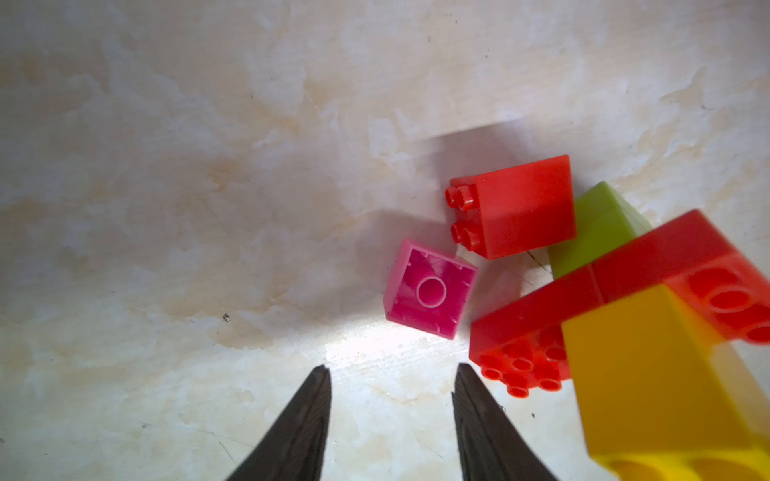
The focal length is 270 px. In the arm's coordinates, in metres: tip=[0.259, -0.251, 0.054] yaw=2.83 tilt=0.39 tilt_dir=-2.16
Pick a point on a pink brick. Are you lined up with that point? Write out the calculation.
Pink brick: pixel (429, 290)
Going straight down, the gripper lands at: (378, 326)
Offset right in the image ≈ 0.020 m
Offset up in the image ≈ 0.024 m
Image right, in the arm's axes = (cos(yaw), sin(yaw)) = (cos(2.83), sin(2.83)) = (-0.952, 0.307)
Image up, in the arm's axes = (-sin(yaw), cos(yaw)) = (-0.307, -0.952)
Move = offset right × image right + offset up × image up = 0.020 × (-0.952, 0.307) + 0.024 × (-0.307, -0.952) = (-0.026, -0.017) m
Target = tip + move = (0.259, -0.251) + (-0.026, -0.017) = (0.233, -0.268) m
Distance to move = √((-0.026)² + (-0.017)²) = 0.031 m
Lined up (within 0.02 m)? 0.031 ≥ 0.02, so no
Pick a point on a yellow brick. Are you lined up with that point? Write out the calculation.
Yellow brick: pixel (650, 374)
Going straight down, the gripper lands at: (378, 326)
Offset right in the image ≈ 0.063 m
Offset up in the image ≈ 0.018 m (measured parallel to the ground, though from here the point appears below the landing spot)
Image right, in the arm's axes = (cos(yaw), sin(yaw)) = (cos(2.83), sin(2.83)) = (-0.952, 0.307)
Image up, in the arm's axes = (-sin(yaw), cos(yaw)) = (-0.307, -0.952)
Move = offset right × image right + offset up × image up = 0.063 × (-0.952, 0.307) + 0.018 × (-0.307, -0.952) = (-0.066, 0.002) m
Target = tip + move = (0.259, -0.251) + (-0.066, 0.002) = (0.193, -0.249) m
Distance to move = √((-0.066)² + 0.002²) = 0.066 m
Lined up (within 0.02 m)? 0.066 ≥ 0.02, so no
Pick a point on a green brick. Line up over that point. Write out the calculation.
Green brick: pixel (600, 225)
Going straight down, the gripper lands at: (378, 326)
Offset right in the image ≈ 0.088 m
Offset up in the image ≈ 0.050 m
Image right, in the arm's axes = (cos(yaw), sin(yaw)) = (cos(2.83), sin(2.83)) = (-0.952, 0.307)
Image up, in the arm's axes = (-sin(yaw), cos(yaw)) = (-0.307, -0.952)
Move = offset right × image right + offset up × image up = 0.088 × (-0.952, 0.307) + 0.050 × (-0.307, -0.952) = (-0.099, -0.021) m
Target = tip + move = (0.259, -0.251) + (-0.099, -0.021) = (0.160, -0.272) m
Distance to move = √((-0.099)² + (-0.021)²) = 0.101 m
Lined up already (within 0.02 m)? 0.101 ≥ 0.02, so no
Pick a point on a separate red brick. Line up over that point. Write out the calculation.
Separate red brick: pixel (520, 203)
Going straight down, the gripper lands at: (378, 326)
Offset right in the image ≈ 0.054 m
Offset up in the image ≈ 0.058 m
Image right, in the arm's axes = (cos(yaw), sin(yaw)) = (cos(2.83), sin(2.83)) = (-0.952, 0.307)
Image up, in the arm's axes = (-sin(yaw), cos(yaw)) = (-0.307, -0.952)
Move = offset right × image right + offset up × image up = 0.054 × (-0.952, 0.307) + 0.058 × (-0.307, -0.952) = (-0.069, -0.039) m
Target = tip + move = (0.259, -0.251) + (-0.069, -0.039) = (0.190, -0.290) m
Distance to move = √((-0.069)² + (-0.039)²) = 0.079 m
Lined up already (within 0.02 m)? 0.079 ≥ 0.02, so no
